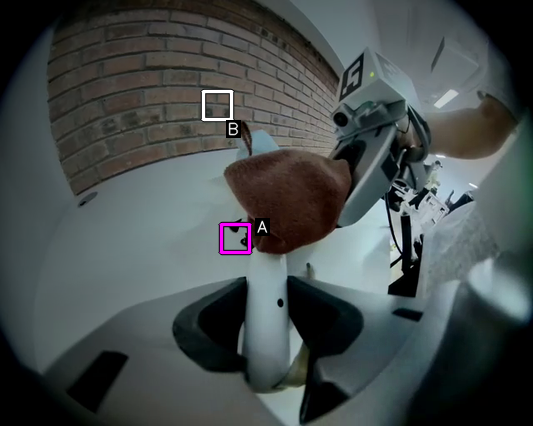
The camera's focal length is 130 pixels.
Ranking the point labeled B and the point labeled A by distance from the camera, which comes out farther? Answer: The point labeled B
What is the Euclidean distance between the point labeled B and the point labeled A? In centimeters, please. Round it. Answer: 50 cm
